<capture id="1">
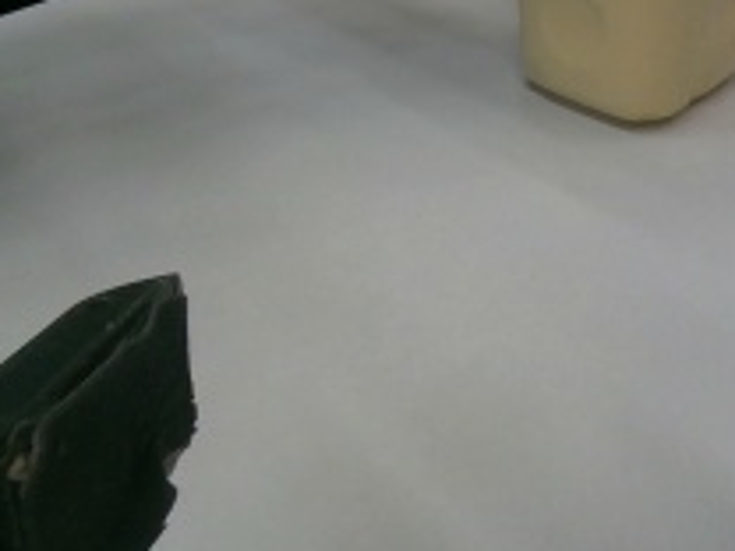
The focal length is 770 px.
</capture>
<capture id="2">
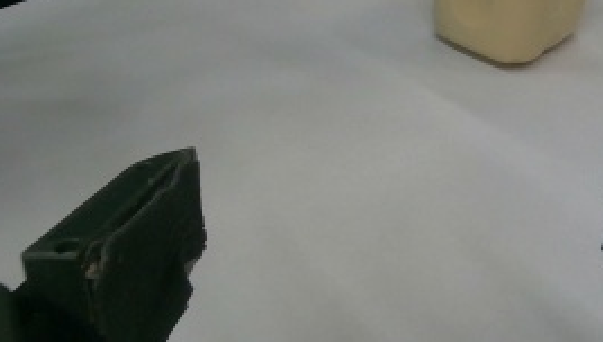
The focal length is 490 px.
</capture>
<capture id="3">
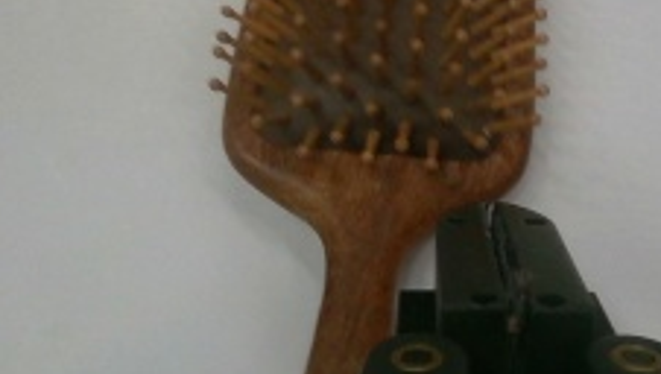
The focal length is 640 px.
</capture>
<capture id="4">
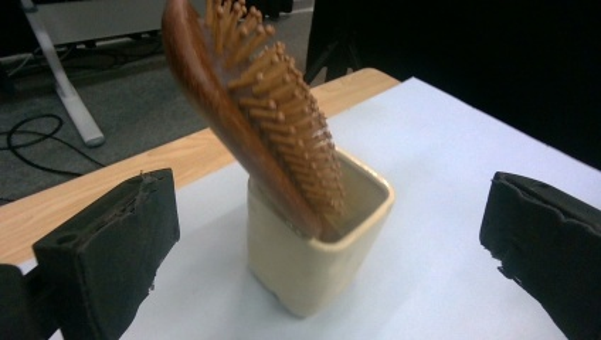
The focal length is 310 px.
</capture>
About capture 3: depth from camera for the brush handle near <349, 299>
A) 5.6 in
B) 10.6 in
A
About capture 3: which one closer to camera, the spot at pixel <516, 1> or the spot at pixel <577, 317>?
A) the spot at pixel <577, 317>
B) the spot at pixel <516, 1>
A
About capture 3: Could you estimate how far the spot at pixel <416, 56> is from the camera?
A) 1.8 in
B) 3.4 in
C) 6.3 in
C
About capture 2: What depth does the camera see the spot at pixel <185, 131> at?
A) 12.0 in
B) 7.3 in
A
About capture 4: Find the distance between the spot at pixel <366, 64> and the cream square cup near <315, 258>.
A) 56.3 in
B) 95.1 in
A
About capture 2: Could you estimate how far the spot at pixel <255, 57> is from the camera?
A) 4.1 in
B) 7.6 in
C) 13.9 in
C
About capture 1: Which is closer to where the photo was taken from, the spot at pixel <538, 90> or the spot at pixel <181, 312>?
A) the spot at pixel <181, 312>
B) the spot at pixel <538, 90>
A
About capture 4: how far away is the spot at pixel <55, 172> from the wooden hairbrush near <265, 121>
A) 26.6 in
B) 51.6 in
B
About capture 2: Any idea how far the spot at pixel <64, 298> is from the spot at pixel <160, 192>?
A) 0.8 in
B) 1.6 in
A
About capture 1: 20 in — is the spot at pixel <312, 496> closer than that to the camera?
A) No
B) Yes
B
